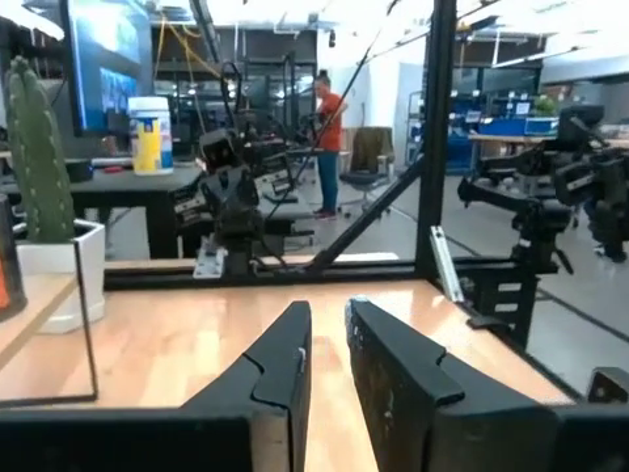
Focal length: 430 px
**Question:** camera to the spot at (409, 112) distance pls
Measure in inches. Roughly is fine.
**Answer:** Estimated at 208 in.

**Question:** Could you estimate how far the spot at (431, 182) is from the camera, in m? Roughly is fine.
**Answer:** Roughly 0.80 m from the viewpoint.

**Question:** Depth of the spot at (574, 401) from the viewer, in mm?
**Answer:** 478 mm, roughly.

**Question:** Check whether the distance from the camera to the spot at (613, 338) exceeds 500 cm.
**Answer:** No

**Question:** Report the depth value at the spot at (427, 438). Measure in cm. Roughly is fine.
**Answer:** About 6 cm.

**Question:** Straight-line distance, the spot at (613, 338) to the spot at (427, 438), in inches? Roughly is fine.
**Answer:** About 120 in.

